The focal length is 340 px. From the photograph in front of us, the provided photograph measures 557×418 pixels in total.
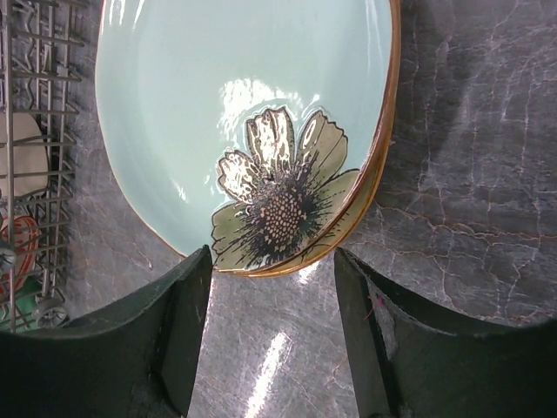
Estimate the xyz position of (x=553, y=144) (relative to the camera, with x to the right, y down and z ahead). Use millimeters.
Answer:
(101, -24, 123)

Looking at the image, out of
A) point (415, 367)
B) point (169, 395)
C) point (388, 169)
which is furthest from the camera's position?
point (388, 169)

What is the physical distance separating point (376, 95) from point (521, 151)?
0.199 feet

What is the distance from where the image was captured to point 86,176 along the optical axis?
0.33 meters

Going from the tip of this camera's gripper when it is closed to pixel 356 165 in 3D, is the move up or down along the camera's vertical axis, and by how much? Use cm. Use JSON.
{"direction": "up", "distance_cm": 3.8}

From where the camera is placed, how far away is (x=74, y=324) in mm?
74

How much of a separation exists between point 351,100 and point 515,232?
0.08 m

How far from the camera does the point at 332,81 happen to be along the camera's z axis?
0.464 feet

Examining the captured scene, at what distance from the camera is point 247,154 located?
7.11 inches

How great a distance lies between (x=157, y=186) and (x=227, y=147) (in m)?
0.06

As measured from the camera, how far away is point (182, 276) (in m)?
0.11

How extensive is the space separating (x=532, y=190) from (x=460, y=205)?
2.5cm

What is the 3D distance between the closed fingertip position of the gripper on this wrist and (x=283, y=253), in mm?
12

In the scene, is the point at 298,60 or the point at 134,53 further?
the point at 134,53

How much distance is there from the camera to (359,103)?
13.2cm

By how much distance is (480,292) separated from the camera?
0.476ft

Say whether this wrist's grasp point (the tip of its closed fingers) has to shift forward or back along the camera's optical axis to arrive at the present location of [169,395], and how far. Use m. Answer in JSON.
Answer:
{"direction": "back", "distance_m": 0.059}

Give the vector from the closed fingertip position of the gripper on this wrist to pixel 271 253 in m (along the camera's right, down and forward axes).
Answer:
(-0.001, 0.001, 0.017)

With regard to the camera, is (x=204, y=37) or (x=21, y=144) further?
(x=21, y=144)

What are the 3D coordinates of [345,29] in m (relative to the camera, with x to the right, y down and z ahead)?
(0.026, -0.070, 0.131)

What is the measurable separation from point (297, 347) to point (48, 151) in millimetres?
311

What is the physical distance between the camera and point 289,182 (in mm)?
164

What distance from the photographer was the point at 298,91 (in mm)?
156

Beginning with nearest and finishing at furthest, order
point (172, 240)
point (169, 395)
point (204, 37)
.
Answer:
point (169, 395) → point (204, 37) → point (172, 240)

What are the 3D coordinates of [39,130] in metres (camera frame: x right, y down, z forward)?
(-0.238, -0.080, 0.337)

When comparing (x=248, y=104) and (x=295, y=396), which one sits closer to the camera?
(x=248, y=104)

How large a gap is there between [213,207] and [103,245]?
193 millimetres
